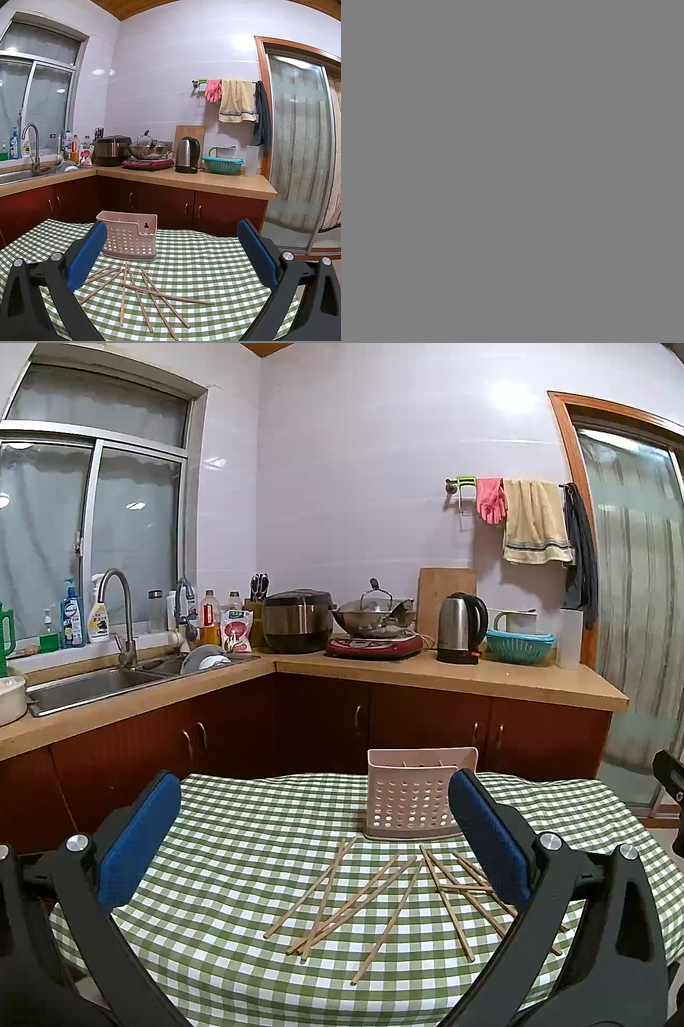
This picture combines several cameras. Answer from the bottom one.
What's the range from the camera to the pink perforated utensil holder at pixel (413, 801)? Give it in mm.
Around 475 millimetres.
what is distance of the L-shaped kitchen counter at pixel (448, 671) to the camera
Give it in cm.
It's about 91.1 centimetres away.
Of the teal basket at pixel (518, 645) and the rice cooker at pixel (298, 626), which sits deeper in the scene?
That would be the rice cooker.
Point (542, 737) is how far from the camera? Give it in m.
I'd estimate 0.756 metres.
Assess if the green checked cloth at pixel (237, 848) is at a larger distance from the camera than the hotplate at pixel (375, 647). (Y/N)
N
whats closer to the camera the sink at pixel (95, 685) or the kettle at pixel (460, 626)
That would be the sink.
